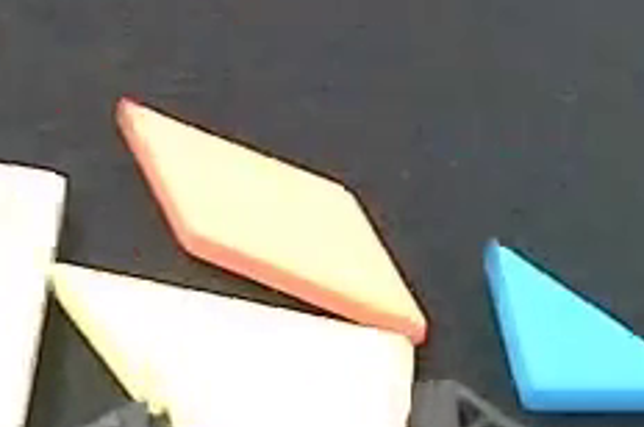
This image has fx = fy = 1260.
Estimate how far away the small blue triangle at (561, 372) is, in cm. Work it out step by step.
Actual span ≈ 2.4 cm
Edge pixels: (535, 412), (603, 310)
Span in the image = √((603 - 535)² + (412 - 310)²) = 123 px
Depth = focal length · actual span / span in the image = 1260 · 2.4 / 123 = 24.6 cm
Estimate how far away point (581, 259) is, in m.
0.260
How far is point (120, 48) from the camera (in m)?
0.274
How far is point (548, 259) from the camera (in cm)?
25.9
